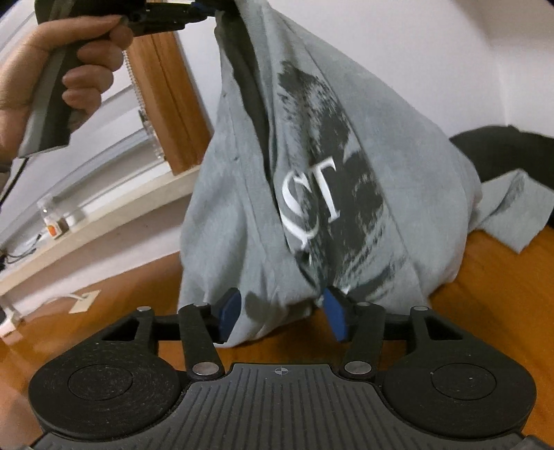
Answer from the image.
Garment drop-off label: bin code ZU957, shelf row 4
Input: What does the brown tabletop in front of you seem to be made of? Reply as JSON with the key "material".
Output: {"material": "wood"}
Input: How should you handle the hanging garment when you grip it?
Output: Pinch the fabric gently, without yanking.
Input: Tell me which of the wooden table at pixel [501, 294] and the point at [165, 207] is more distant from the lens.
Output: I think the point at [165, 207].
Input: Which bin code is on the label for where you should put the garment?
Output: ZU957
Input: From this vantage point, how far off is the point at [123, 39]? Measure in mm.
Output: 119 mm, roughly.
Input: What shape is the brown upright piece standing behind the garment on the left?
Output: It is a long, flat, straight-edged board shape.
